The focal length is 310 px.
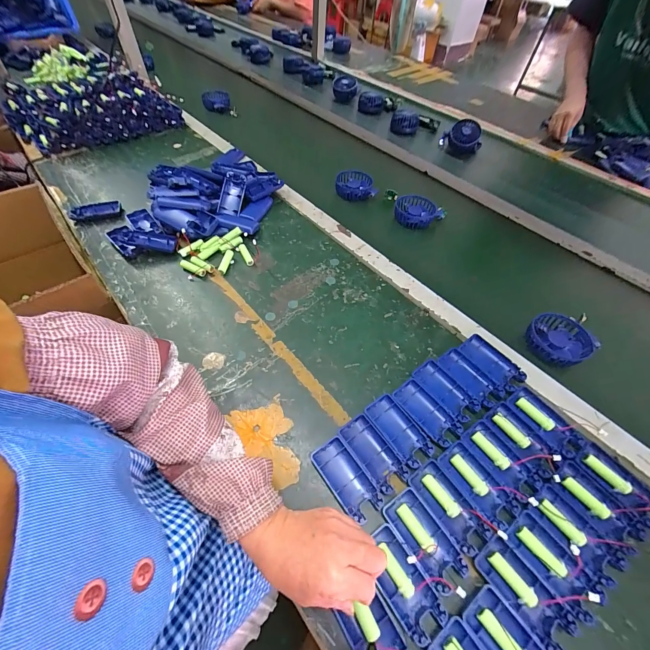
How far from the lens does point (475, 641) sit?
0.290m

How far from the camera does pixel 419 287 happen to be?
0.559 m

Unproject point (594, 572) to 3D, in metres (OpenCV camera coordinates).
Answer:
(0.282, 0.260, 0.323)

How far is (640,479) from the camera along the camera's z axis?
0.377m

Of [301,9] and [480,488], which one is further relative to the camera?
[301,9]

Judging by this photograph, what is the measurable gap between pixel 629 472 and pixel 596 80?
1.174 metres

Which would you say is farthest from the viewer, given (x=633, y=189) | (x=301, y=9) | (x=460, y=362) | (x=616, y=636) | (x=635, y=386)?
(x=301, y=9)

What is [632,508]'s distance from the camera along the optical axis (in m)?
0.351

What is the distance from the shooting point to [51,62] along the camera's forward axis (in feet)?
3.497

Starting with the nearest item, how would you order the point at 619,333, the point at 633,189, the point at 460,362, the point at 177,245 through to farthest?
the point at 460,362 → the point at 177,245 → the point at 619,333 → the point at 633,189

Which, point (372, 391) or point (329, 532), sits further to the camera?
point (372, 391)

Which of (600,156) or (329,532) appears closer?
(329,532)

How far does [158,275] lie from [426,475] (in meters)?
0.544

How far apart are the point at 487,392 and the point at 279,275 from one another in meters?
0.390

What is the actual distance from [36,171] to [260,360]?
0.806 m

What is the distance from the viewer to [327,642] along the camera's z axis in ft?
0.980

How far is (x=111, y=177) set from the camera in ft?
2.431

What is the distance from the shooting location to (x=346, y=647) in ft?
0.968

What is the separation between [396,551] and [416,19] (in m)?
2.098

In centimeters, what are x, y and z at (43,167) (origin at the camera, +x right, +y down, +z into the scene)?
(-69.0, -38.6, 75.5)

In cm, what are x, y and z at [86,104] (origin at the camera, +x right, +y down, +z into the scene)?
(-60.3, -55.9, 77.9)

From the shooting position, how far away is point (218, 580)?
12.18 inches

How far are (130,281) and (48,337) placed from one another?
35.9 centimetres
